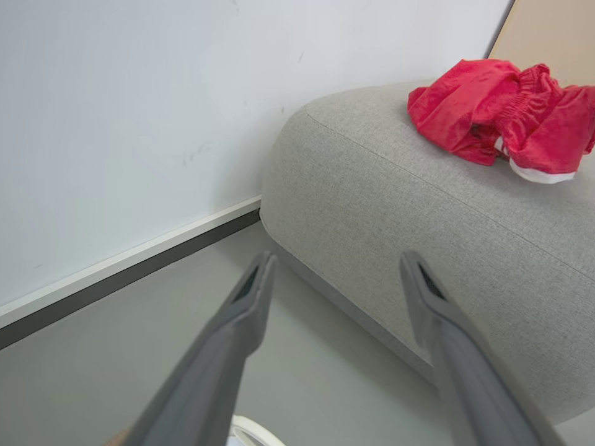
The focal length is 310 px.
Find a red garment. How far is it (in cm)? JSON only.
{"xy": [491, 104], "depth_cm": 34.2}
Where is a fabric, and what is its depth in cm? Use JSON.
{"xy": [543, 254], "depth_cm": 30.2}
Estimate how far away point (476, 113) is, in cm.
33.7
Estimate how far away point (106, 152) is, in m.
0.371
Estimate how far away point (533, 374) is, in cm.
31.9
